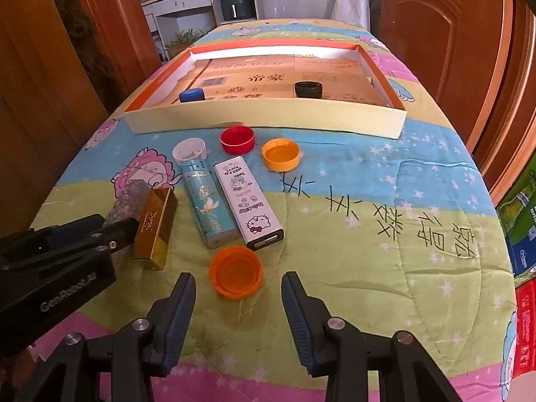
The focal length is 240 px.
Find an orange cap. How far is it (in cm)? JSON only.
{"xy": [236, 271], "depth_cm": 13.7}
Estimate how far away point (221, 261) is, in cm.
13.8
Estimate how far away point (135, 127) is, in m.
0.25
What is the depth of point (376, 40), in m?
0.39
